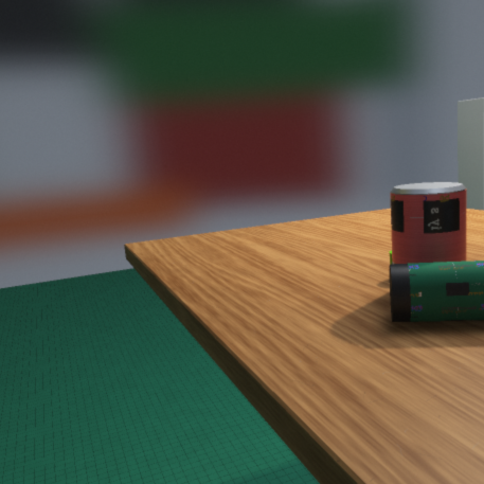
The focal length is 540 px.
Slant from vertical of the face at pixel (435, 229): 0 degrees
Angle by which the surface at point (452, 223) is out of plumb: 0 degrees
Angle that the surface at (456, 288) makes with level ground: 69 degrees
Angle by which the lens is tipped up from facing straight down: 80 degrees
